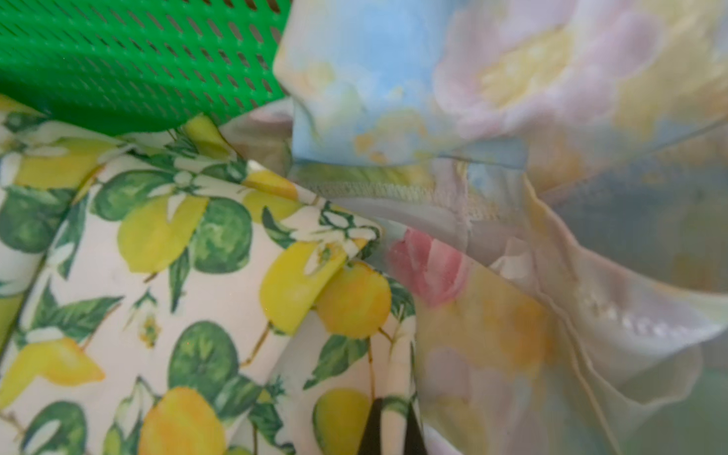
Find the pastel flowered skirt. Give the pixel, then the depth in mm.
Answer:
[572, 90], 73 mm

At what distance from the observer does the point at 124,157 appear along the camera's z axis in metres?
0.118

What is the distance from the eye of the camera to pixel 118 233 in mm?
103

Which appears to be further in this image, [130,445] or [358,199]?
[358,199]

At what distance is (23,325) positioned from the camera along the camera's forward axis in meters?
0.102

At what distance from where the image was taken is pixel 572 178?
0.308ft

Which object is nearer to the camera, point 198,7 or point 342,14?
point 342,14

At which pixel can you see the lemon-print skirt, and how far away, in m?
[159, 322], 0.093 m

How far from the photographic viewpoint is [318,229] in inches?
3.94

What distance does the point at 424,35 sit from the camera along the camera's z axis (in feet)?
0.242

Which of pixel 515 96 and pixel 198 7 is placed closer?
pixel 515 96

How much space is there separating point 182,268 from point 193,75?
80mm

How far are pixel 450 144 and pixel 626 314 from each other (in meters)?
0.060

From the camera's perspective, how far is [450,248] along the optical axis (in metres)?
0.120

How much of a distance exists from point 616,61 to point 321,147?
3.22 inches

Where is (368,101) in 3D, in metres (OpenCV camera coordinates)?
(0.002, -0.033, 0.092)

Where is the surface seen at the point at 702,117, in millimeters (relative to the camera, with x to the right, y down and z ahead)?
(71, -22, 63)

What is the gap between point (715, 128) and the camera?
0.063 m
